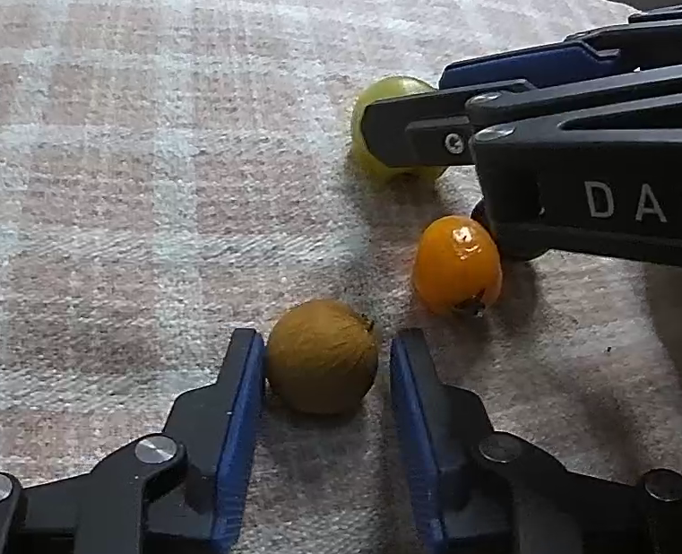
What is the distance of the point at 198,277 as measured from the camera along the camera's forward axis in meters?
0.136

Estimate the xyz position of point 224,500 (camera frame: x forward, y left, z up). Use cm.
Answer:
(7.5, 1.7, -3.3)

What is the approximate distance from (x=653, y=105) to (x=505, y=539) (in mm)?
63

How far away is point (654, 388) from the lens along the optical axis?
0.509ft

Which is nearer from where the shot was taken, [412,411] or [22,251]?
[412,411]

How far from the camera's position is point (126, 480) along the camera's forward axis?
0.234ft

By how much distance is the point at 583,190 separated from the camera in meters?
0.068

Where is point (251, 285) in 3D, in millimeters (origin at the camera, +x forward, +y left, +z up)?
(140, 23, -2)

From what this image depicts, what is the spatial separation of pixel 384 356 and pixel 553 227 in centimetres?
7.4

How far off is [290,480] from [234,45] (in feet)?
0.498

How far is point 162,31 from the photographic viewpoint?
0.182 m

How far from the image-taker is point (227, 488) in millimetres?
77

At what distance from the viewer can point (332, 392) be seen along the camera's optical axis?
0.379 ft

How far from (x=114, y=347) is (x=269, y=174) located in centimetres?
7.0

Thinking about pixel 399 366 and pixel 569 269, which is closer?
pixel 399 366

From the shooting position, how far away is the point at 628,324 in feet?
0.557

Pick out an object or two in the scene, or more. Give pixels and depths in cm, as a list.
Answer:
- brown fruit (322,357): 11.2 cm

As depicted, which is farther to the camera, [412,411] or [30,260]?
[30,260]
